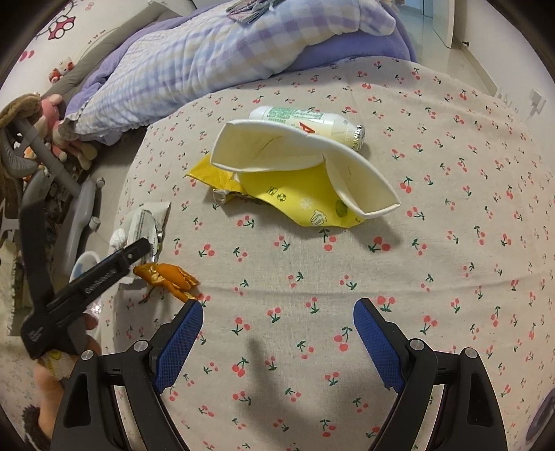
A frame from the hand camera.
Q1. I'd like the distance from the camera to the crushed cup at x=305, y=173. Measure in millimeters.
A1. 155 millimeters

Q2. Which one is farther, camera-wise: the white wrapper at x=145, y=222 or the orange wrapper at x=166, y=275?
A2. the white wrapper

Q3. Which sits in front relative to the camera, the point at x=409, y=93 or the point at x=140, y=100?
A3. the point at x=409, y=93

Q4. Please compute the straight-line distance between the crushed cup at x=305, y=173 and the bottle at x=305, y=120. Measure in millimeters.
A4. 60 millimeters

Q5. Please estimate how far the white wrapper at x=145, y=222 lies from the point at x=296, y=389. Measure in millimeters.
A5. 227 millimeters

Q6. distance camera the bottle at x=305, y=120
Measure in millimeters.
A6. 169 millimeters

